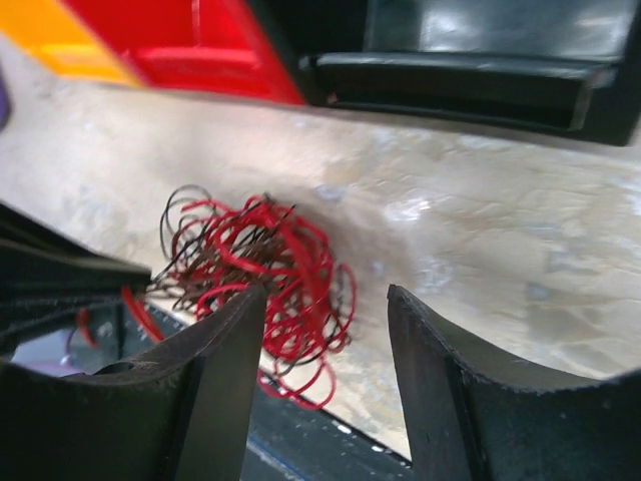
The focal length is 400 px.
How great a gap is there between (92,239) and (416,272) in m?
0.34

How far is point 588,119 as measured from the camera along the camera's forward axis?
0.11 meters

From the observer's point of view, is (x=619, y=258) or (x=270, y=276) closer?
(x=619, y=258)

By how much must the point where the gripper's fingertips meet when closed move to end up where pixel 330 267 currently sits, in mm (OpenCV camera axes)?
(2, -7, 64)

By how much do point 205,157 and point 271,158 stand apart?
6.0 centimetres

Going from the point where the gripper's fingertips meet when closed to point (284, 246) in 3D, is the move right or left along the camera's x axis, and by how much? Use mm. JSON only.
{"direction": "left", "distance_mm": 21}

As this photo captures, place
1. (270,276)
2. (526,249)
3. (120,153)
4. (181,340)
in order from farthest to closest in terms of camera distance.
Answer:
1. (120,153)
2. (270,276)
3. (526,249)
4. (181,340)

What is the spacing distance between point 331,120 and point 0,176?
517 mm

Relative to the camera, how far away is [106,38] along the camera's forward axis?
0.20 metres

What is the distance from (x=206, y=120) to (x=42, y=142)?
0.873ft

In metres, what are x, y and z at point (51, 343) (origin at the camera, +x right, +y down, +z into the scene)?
(-0.363, 0.127, 0.511)

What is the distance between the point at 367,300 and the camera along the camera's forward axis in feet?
0.71

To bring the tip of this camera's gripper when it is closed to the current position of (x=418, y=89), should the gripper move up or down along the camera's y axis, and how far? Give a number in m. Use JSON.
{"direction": "up", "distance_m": 0.072}

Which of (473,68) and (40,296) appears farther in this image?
(40,296)

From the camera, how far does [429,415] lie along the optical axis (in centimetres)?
8.8

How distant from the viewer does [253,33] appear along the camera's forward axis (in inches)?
5.72

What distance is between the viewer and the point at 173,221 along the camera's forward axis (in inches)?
11.97

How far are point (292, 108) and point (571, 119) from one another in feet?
0.46

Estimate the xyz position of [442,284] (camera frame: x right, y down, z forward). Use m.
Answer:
(0.055, 0.018, 0.189)

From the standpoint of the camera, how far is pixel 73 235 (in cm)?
41.4

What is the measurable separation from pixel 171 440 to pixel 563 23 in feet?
0.56

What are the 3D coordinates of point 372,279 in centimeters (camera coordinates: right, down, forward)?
(2.3, 1.7, 21.2)

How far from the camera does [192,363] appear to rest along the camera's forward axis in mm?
76

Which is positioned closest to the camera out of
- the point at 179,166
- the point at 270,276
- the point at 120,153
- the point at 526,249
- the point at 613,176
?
the point at 613,176

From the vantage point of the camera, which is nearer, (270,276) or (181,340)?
(181,340)

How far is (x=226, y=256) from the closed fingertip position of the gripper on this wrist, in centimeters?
7.0

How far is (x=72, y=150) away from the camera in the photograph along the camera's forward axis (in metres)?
0.37
